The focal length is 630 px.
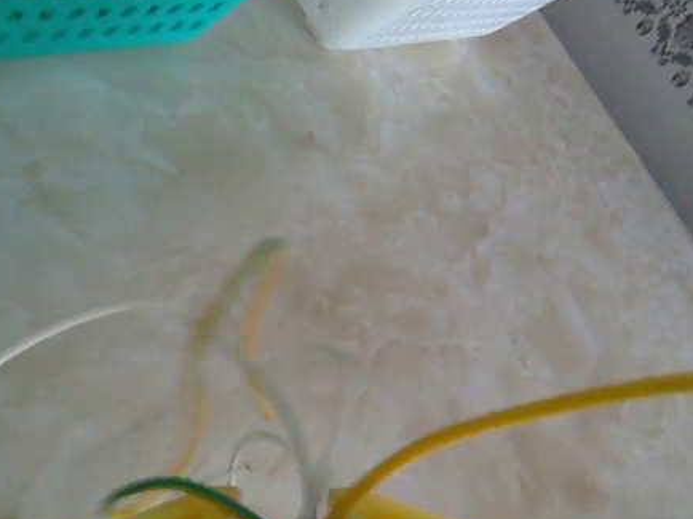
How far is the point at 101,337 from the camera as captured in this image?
18.9cm

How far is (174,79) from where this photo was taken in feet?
0.86

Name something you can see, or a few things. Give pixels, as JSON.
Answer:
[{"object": "cables", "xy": [307, 478]}]

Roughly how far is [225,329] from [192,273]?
0.02 meters

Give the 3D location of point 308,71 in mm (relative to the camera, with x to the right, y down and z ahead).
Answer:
(-20, -96, 326)

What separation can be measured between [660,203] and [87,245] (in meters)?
0.50

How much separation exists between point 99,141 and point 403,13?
6.52 inches

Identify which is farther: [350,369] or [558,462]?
[558,462]

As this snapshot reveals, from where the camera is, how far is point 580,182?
47.4 cm

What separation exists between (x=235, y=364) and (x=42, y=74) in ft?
0.41

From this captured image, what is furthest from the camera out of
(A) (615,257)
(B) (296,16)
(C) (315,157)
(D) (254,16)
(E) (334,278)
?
(A) (615,257)

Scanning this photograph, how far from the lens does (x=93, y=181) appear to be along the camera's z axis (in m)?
0.21

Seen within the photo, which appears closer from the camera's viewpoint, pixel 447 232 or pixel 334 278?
pixel 334 278

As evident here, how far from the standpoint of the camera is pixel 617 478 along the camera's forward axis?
0.33 m

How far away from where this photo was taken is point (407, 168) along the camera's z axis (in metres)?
0.34

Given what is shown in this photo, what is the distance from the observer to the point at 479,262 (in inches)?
13.48

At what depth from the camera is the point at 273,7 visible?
13.10 inches

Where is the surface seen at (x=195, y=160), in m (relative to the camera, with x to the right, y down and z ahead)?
(-0.060, -0.039, 0.248)
